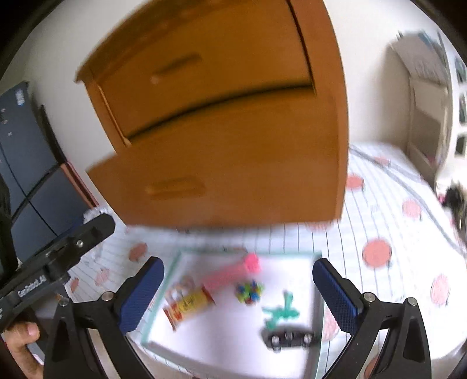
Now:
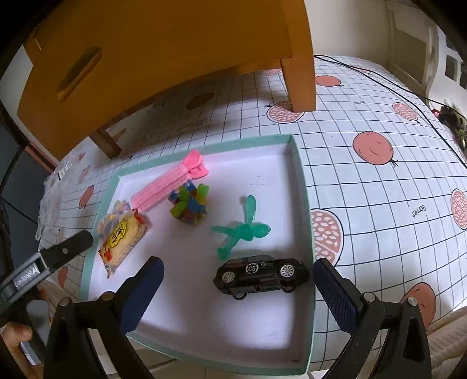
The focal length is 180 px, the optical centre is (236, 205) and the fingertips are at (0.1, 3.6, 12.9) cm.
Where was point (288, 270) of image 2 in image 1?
[308, 338]
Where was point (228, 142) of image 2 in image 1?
[276, 252]
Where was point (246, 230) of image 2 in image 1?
[285, 311]
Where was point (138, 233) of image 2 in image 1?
[207, 306]
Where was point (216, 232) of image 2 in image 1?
[265, 311]
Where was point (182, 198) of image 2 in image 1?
[246, 289]
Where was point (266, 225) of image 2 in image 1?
[298, 310]
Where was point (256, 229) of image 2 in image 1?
[291, 311]
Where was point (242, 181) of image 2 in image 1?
[284, 279]
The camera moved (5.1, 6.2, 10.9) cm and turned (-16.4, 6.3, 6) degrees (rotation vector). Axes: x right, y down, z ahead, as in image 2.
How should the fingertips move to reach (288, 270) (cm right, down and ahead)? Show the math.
In image 1: (308, 338)
Lens distortion: too large to triangulate
Estimated depth ≈ 11.9 cm
Right of the camera ≈ 3.7 cm
Down from the camera ≈ 4.6 cm
From the fingertips = (right, down, depth) - fingertips = (3.7, 4.6, 11.9) - (0.1, 3.6, 12.9) = (3.6, 1.0, -1.0) cm
If I closed now, would that point be between the fingertips? maybe
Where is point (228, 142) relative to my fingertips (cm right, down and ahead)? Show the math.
In image 1: (276, 252)
Lens distortion: too large to triangulate
Estimated depth ≈ 20.7 cm
Right of the camera ≈ -1.0 cm
Down from the camera ≈ -7.7 cm
From the fingertips = (right, down, depth) - fingertips = (-1.0, -7.7, 20.7) - (0.1, 3.6, 12.9) = (-1.1, -11.3, 7.8) cm
If I closed now, would that point be between the fingertips? no
